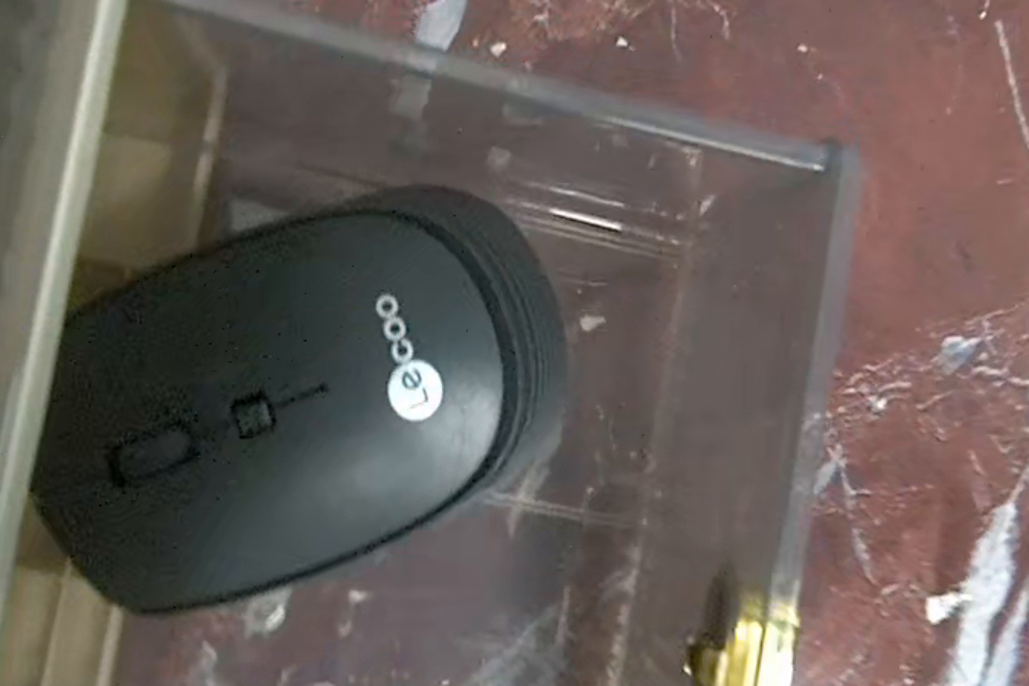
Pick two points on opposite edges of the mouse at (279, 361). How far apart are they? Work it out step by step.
True size ~ 5.7 cm
Edge pixels: (230, 237), (358, 557)
Size in the image = sqrt((358 - 230)**2 + (557 - 237)**2) = 345 px
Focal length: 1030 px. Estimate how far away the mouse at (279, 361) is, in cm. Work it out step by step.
Distance = focal length * true size / size in the image = 1030 * 5.7 / 345 = 17.0 cm
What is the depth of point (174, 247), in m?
0.217
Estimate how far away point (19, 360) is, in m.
0.126
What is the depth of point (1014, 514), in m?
0.237
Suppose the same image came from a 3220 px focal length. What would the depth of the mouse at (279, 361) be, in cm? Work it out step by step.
Distance = focal length * true size / size in the image = 3220 * 5.7 / 345 = 53.2 cm
